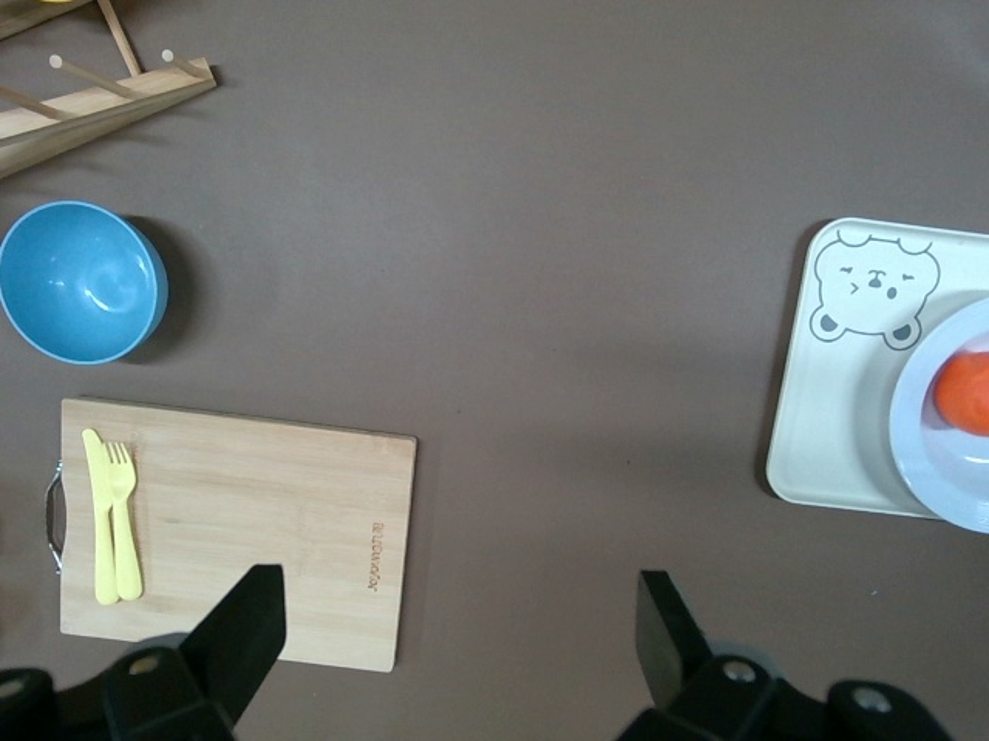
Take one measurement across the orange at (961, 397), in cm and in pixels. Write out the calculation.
True span: about 6.7 cm
Edges: (961, 354), (961, 428)
Span in pixels = 428 - 354 = 74 px
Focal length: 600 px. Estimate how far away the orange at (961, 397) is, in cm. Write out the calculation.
Depth = focal length * true span / span in pixels = 600 * 6.7 / 74 = 54.3 cm
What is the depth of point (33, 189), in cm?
53.4
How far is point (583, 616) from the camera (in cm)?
59.0
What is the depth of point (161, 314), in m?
0.52
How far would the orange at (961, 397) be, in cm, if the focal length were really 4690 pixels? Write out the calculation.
Depth = focal length * true span / span in pixels = 4690 * 6.7 / 74 = 424.6 cm
